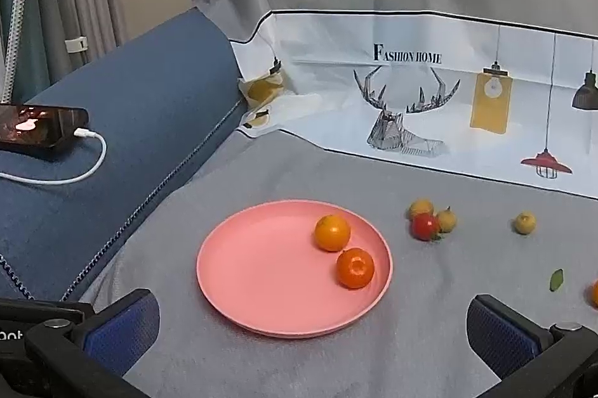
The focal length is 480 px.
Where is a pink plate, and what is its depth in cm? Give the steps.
Position in the image: (255, 274)
Opposite edges: (196, 269), (392, 269)
Span in the image = 392 − 196 = 196 px
Actual span ≈ 19.9 cm
Distance = focal length × actual span ÷ span in the image = 480 × 19.9 ÷ 196 = 48.7 cm
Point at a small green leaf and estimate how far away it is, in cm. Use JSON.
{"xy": [557, 280], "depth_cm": 46.7}
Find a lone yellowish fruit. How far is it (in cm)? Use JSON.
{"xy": [525, 223], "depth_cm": 53.2}
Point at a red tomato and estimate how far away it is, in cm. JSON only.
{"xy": [425, 227], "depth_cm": 53.9}
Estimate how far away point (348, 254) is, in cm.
47.4
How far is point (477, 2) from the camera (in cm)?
70.0
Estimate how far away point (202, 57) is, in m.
0.69
